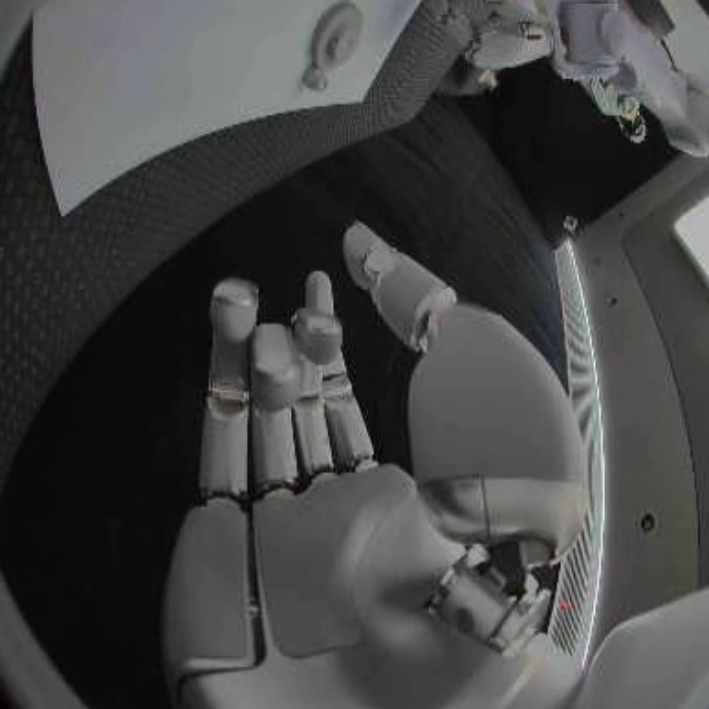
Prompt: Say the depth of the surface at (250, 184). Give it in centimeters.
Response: about 26.0 centimeters

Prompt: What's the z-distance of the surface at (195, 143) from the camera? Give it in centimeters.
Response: about 14.7 centimeters

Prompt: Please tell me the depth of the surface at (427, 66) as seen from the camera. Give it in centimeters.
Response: about 37.4 centimeters

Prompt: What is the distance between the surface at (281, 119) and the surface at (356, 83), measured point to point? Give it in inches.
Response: about 5.3 inches

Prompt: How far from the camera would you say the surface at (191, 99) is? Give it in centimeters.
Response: about 11.2 centimeters

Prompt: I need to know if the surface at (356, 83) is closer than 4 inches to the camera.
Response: no

